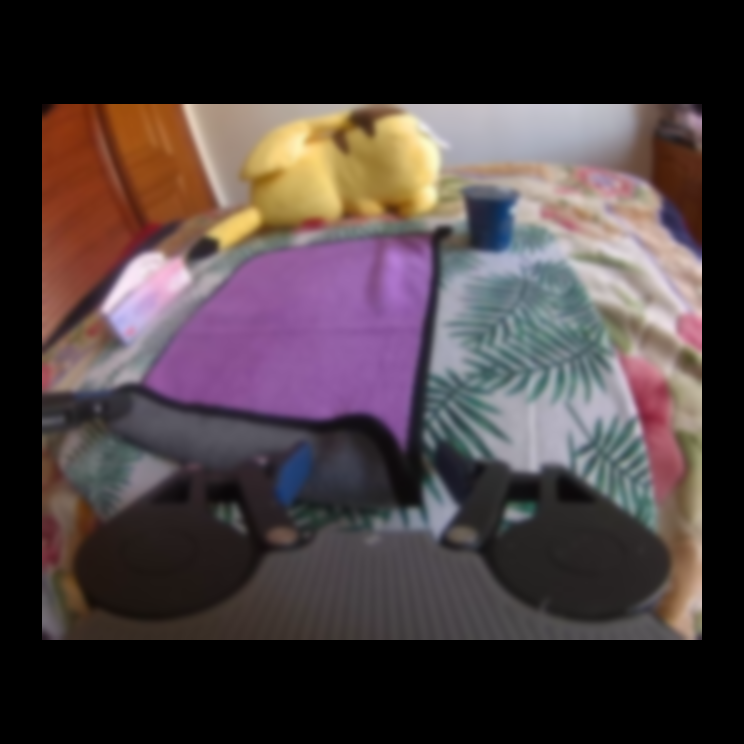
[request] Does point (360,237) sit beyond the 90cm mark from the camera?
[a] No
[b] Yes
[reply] a
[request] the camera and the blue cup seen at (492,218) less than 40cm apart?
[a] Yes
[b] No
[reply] a
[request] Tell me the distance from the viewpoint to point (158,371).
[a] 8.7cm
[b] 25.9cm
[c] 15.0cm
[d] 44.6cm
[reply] b
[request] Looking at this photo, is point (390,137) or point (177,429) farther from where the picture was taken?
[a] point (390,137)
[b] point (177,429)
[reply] a
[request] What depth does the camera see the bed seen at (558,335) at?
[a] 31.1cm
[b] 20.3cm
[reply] b
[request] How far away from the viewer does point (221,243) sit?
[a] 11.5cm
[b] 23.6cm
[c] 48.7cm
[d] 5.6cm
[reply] c
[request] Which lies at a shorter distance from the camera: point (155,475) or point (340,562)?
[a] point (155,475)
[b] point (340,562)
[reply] b
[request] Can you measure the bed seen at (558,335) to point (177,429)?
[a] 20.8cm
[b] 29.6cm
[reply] b
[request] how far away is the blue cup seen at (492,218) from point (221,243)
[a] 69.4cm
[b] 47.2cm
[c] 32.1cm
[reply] b
